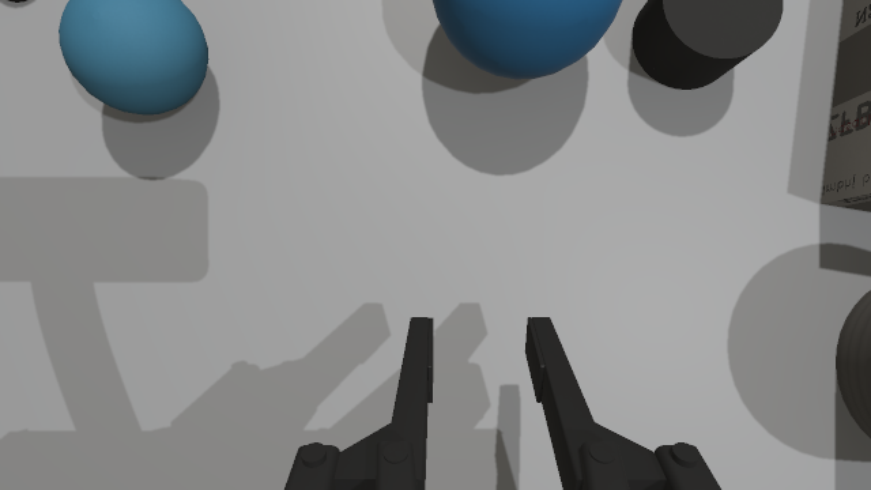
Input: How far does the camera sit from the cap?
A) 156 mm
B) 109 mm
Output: A
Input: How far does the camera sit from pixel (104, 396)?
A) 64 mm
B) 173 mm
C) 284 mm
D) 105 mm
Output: B
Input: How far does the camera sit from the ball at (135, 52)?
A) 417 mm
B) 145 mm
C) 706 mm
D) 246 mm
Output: B
